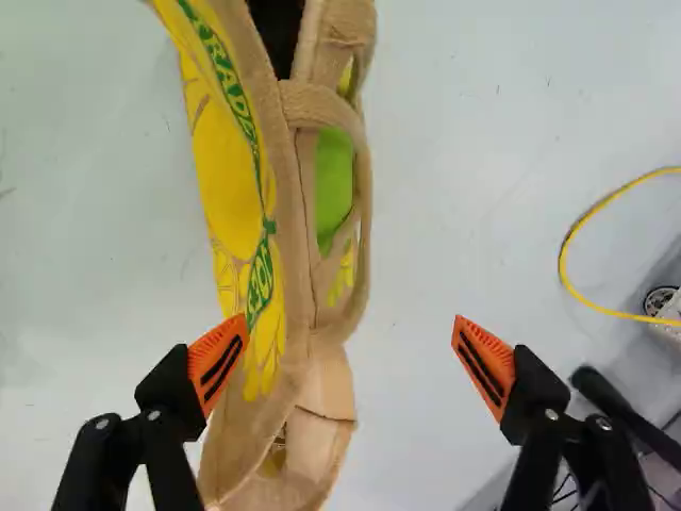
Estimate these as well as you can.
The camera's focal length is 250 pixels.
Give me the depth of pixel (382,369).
52.3 centimeters
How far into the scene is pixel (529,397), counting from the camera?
11.0 centimeters
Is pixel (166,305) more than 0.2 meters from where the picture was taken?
yes
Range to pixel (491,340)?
14.3 centimeters
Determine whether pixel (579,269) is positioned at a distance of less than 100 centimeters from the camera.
yes
